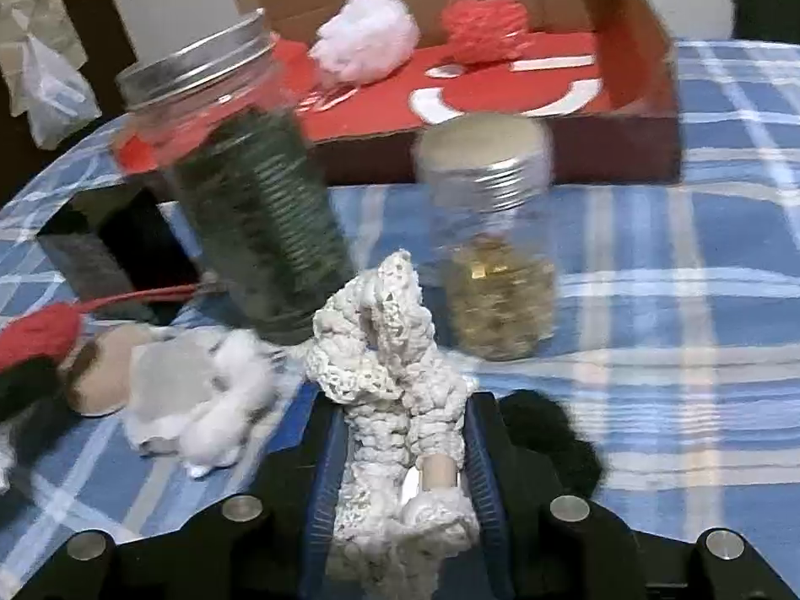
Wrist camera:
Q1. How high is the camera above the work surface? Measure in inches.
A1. about 5.8 inches

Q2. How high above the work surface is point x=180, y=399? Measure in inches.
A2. about 0.6 inches

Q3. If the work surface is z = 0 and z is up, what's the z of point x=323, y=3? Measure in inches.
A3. about 2.6 inches

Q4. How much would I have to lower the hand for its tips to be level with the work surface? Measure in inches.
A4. about 1.5 inches

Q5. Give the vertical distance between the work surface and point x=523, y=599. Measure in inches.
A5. about 2.7 inches

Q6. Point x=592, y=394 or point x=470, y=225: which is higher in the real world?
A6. point x=470, y=225

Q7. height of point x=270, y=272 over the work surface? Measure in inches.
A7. about 1.4 inches

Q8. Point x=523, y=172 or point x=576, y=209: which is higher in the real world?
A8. point x=523, y=172

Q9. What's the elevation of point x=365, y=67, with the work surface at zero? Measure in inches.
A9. about 0.9 inches

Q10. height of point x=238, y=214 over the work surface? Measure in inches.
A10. about 2.5 inches

